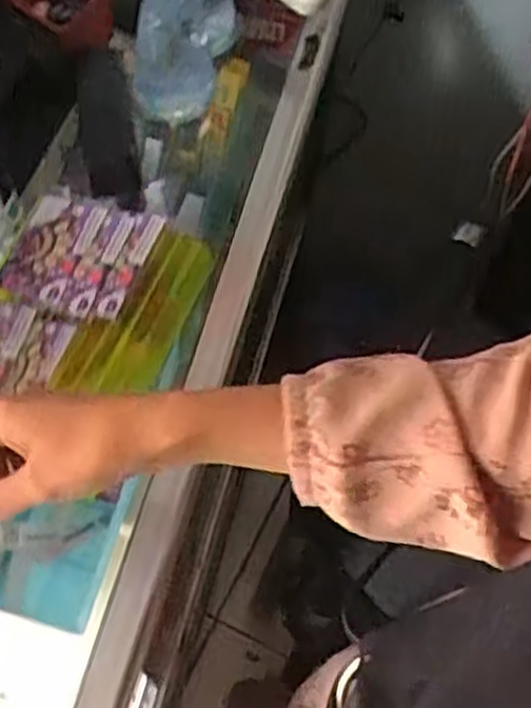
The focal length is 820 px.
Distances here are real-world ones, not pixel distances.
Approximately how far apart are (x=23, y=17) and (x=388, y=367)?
1.340 feet

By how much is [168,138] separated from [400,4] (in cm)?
32.0

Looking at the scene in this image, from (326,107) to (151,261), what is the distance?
63.0cm

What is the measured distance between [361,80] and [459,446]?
0.76 meters

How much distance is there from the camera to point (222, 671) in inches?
51.44

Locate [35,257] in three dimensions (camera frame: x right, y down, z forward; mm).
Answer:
(-170, -71, 604)

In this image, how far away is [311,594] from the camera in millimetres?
957

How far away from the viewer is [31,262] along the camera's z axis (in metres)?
0.60

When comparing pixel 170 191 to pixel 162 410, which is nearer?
pixel 162 410

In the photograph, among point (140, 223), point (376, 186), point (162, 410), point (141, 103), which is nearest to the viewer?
point (162, 410)

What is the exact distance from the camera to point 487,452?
408mm

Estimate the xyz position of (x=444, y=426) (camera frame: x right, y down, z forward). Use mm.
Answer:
(87, 36, 407)

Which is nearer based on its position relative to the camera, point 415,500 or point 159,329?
point 415,500

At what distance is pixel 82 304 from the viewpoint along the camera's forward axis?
0.58 metres

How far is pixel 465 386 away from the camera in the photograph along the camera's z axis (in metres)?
0.42

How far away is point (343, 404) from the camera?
414mm

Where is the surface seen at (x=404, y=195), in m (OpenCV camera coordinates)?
(0.211, -0.242, 1.297)

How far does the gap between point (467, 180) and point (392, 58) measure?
298mm

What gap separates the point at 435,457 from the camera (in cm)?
41.1

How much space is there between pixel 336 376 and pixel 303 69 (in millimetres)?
414

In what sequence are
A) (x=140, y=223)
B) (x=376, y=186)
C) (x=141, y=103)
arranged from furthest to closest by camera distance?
1. (x=376, y=186)
2. (x=141, y=103)
3. (x=140, y=223)

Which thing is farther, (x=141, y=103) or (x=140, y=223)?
(x=141, y=103)

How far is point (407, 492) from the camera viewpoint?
43.1 centimetres
